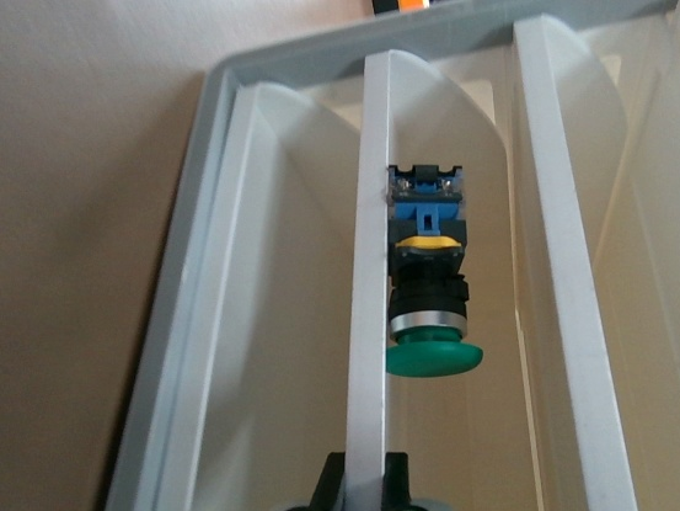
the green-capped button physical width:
1.7 cm
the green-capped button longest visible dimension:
3.2 cm
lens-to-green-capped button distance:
15.8 cm
